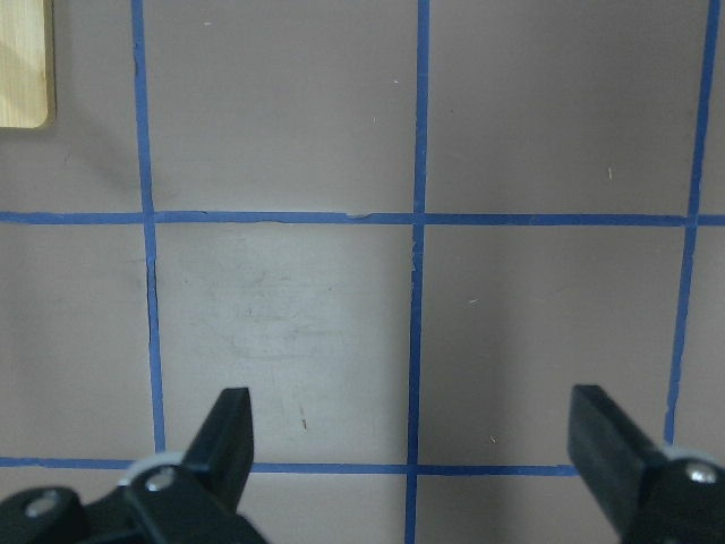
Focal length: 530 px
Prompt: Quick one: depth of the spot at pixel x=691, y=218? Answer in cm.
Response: Around 46.6cm.

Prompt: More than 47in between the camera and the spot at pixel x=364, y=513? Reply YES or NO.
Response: NO

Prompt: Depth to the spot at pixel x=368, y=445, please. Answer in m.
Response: Somewhere near 0.503m.

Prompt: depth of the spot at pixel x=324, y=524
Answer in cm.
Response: Roughly 51.6cm from the viewpoint.

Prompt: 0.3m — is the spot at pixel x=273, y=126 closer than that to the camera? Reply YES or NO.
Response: NO

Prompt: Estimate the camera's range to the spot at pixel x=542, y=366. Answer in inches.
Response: 19.3in from the camera.

